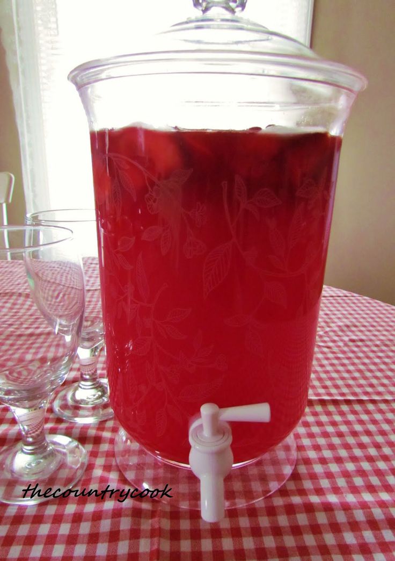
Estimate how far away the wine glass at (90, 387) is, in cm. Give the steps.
Endpoints: (61, 209), (80, 423)
Real size ≈ 32.4 cm
Size in pixels = sqrt((80 - 61)^2 + (423 - 209)^2) = 215 px
Focal length ≈ 430 px
Distance = focal length * real size / size in pixels = 430 * 32.4 / 215 = 64.8 cm
